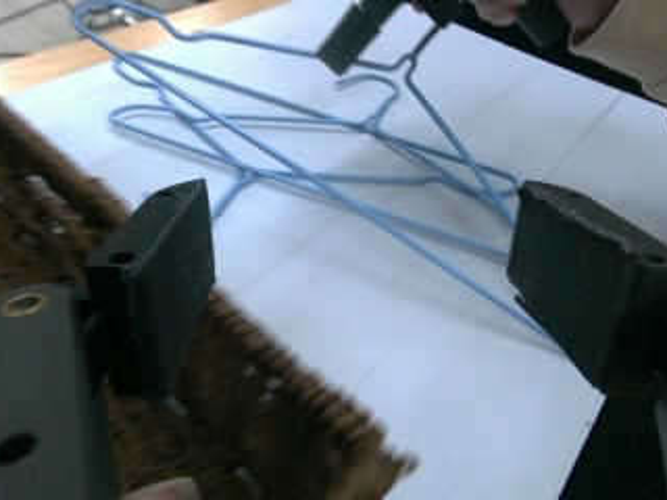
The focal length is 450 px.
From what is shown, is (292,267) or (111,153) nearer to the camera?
(292,267)

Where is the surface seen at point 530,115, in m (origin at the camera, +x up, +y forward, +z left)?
(0.134, 0.448, -0.196)

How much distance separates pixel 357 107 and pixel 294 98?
6.0 cm

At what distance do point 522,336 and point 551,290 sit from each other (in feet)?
0.649

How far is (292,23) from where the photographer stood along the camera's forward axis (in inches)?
21.03

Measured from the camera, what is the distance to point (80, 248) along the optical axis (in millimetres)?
211

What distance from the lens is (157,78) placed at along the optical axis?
424 millimetres

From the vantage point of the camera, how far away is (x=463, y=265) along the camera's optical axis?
30.8 cm

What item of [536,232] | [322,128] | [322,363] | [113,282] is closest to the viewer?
[113,282]

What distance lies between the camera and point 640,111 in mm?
474

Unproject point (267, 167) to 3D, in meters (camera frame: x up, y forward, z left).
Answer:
(0.065, 0.356, 0.052)

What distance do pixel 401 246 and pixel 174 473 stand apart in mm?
193

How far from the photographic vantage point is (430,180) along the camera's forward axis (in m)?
0.363

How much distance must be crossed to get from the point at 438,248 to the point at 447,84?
0.237m

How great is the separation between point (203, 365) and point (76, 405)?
0.119m

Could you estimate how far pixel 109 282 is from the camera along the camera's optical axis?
0.241 feet

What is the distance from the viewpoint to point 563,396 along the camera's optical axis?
0.824 feet

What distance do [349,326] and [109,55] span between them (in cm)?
41.5

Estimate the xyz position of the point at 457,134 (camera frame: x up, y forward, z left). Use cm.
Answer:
(10.6, 41.5, -11.4)

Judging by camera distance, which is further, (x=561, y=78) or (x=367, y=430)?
(x=561, y=78)

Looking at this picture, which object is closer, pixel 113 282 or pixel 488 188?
pixel 113 282

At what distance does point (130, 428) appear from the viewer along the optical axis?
8.42 inches

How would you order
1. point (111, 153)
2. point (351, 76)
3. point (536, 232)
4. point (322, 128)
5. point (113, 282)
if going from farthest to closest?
point (351, 76) > point (322, 128) > point (111, 153) > point (536, 232) > point (113, 282)
